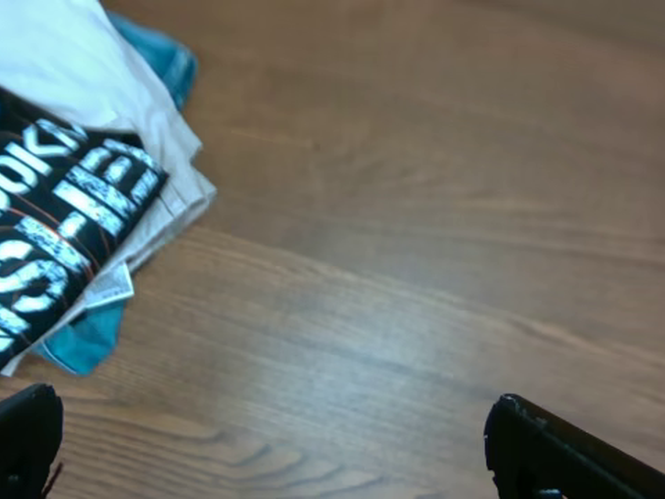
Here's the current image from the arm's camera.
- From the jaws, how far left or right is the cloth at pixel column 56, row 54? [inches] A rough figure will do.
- Left 7 inches
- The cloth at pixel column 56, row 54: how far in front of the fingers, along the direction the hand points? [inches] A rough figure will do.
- About 12 inches
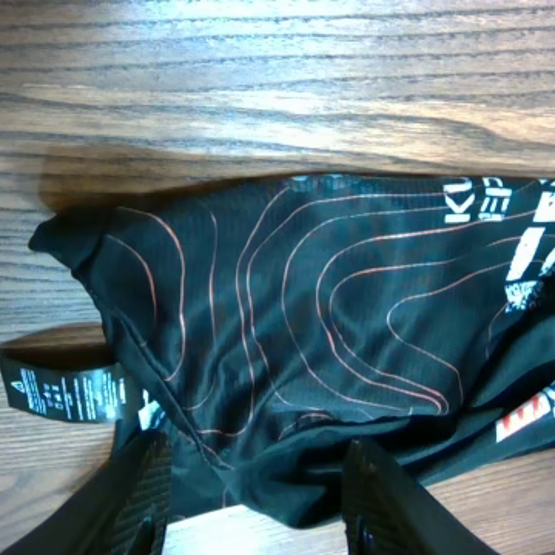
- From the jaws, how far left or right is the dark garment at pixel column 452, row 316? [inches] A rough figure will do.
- Right 3 inches
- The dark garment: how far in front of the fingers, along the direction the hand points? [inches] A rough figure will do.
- About 4 inches
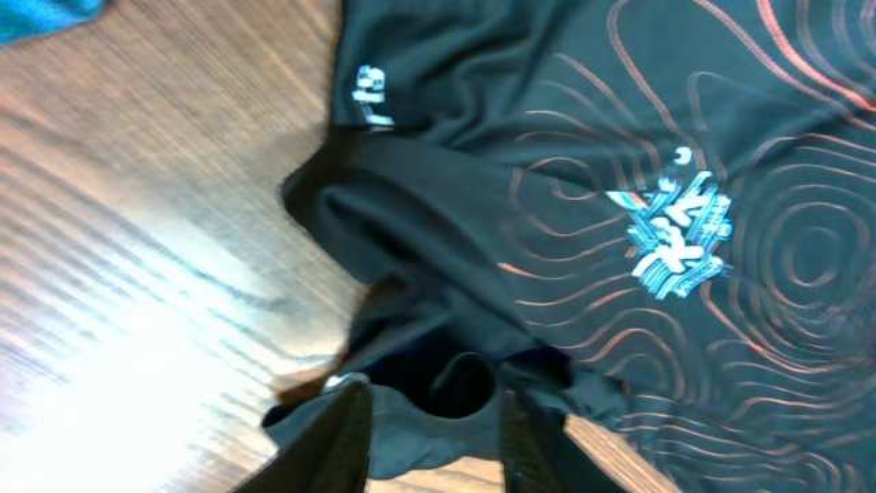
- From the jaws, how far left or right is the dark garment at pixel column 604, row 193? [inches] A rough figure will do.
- Right 3 inches
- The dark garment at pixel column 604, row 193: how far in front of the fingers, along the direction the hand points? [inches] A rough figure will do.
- About 4 inches
